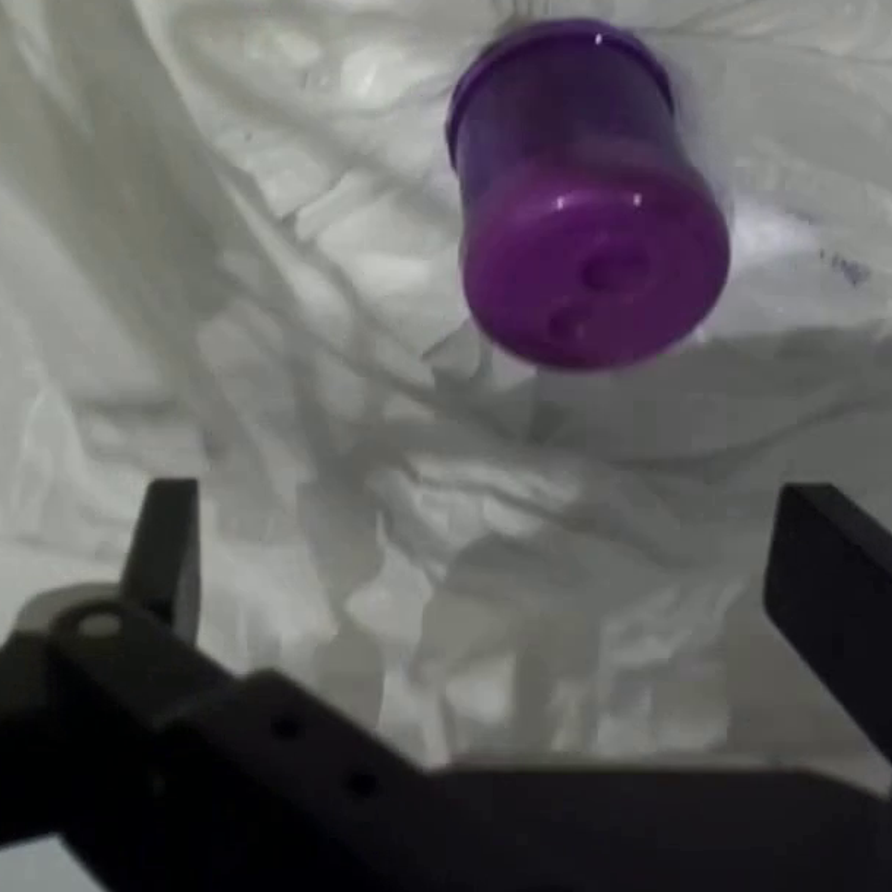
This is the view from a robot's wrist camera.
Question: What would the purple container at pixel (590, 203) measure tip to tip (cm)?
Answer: 6.9 cm.

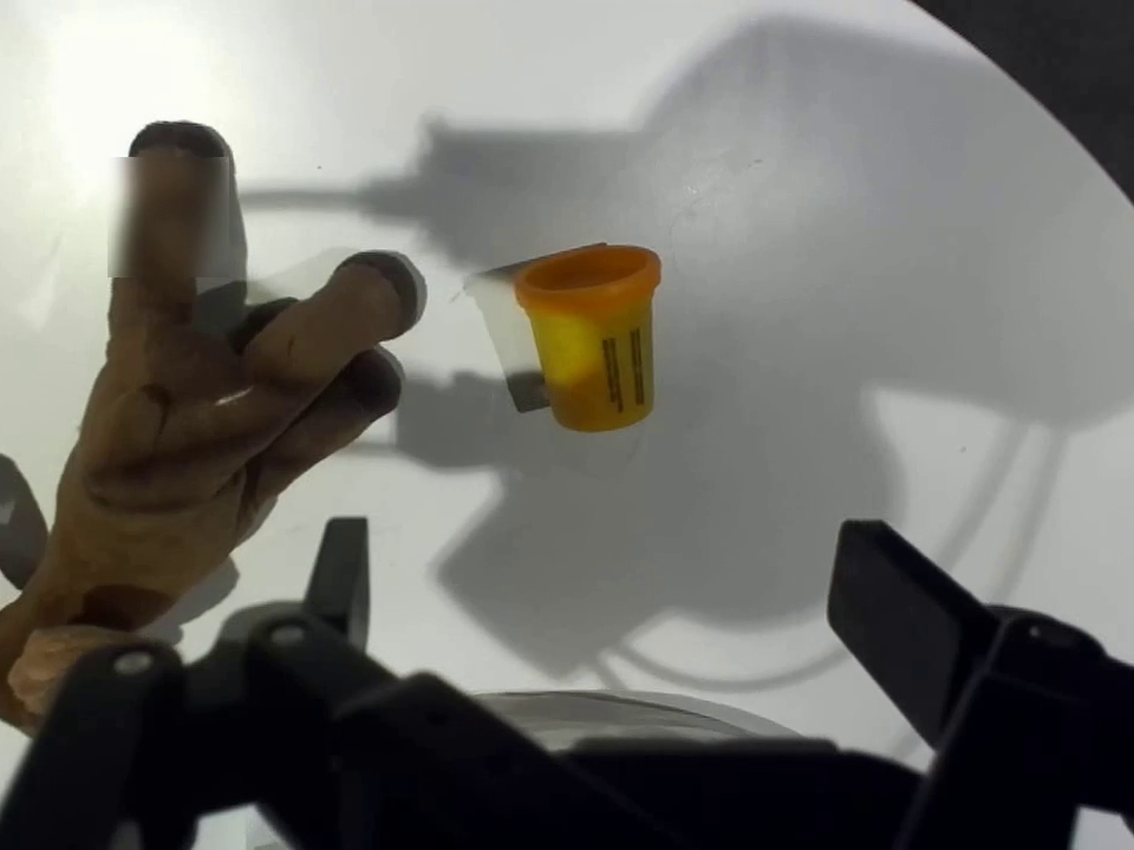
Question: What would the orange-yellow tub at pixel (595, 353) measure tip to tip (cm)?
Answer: 6.9 cm.

